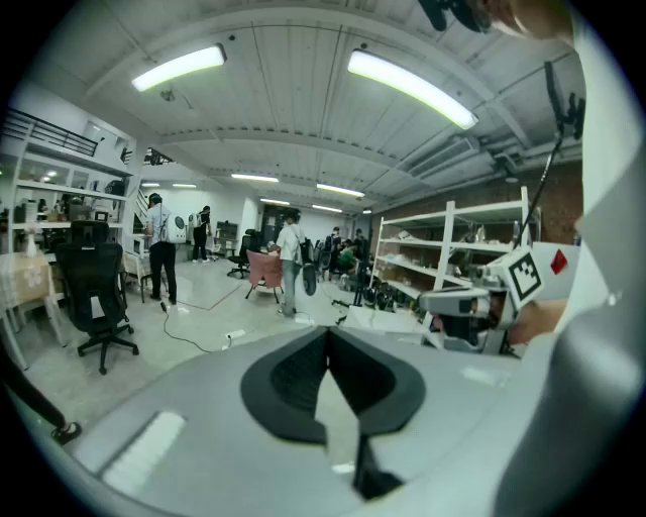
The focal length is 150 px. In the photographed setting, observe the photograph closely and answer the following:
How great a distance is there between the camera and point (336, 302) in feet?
9.65

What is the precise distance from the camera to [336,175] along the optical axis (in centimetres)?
384.0

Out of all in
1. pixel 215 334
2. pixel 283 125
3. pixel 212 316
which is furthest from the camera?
pixel 283 125

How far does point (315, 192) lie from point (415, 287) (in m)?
4.14

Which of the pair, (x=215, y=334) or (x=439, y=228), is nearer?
(x=215, y=334)

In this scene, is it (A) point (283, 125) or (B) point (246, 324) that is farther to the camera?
(A) point (283, 125)

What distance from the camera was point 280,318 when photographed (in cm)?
208.6

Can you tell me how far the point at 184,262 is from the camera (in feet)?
11.77

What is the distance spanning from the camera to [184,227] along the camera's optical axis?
4487mm

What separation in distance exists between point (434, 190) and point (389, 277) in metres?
2.15

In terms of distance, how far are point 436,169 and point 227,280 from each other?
4722 mm

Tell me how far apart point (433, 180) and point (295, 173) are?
347.8cm

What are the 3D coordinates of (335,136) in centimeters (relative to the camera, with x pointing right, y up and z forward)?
(17.3, 199.3, 222.4)

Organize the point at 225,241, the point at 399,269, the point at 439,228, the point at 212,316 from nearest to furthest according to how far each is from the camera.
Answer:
the point at 212,316 → the point at 439,228 → the point at 399,269 → the point at 225,241

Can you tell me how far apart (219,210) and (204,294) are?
373.8 centimetres

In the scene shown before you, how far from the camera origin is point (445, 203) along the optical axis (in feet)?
8.22

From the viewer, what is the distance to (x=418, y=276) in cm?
269.3

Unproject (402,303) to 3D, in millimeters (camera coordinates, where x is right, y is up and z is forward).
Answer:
(1643, -1069, 2982)

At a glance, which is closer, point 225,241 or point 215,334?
point 215,334

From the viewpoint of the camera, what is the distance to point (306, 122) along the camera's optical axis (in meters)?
1.94

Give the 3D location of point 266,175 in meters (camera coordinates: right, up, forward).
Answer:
(-1.809, 2.433, 4.252)

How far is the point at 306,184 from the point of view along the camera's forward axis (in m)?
4.38

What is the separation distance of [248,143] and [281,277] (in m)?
2.84
